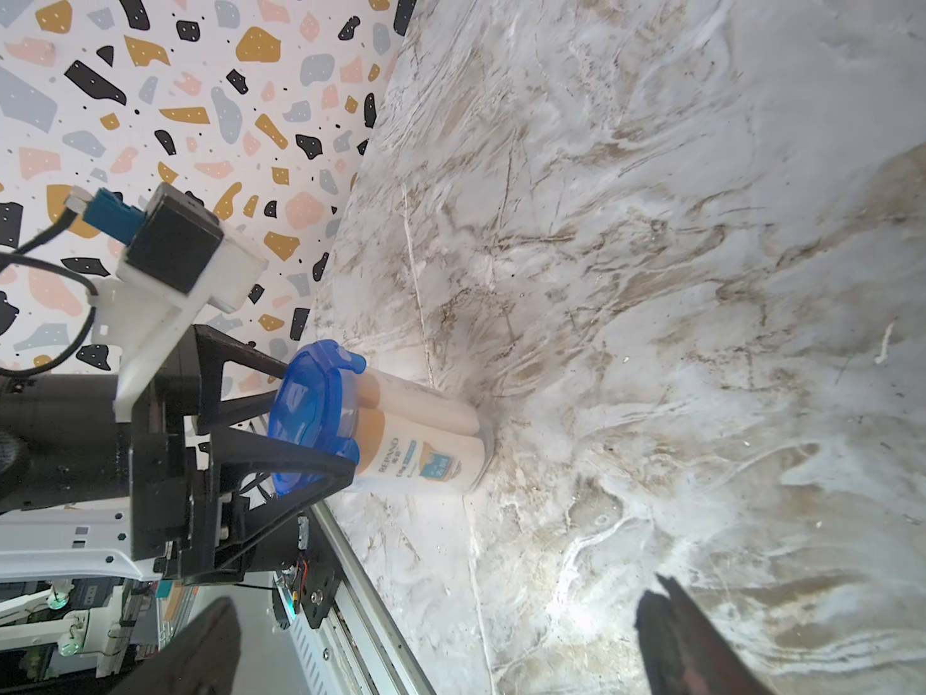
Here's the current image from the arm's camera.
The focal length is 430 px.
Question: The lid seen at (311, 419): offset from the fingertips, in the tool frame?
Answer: Left by 0.074 meters, then down by 0.040 meters, then forward by 0.141 meters.

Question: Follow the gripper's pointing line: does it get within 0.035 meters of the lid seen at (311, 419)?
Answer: Nope.

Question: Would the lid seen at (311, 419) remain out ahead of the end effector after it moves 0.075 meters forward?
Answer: Yep.

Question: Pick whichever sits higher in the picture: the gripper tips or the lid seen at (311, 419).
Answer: The lid seen at (311, 419).

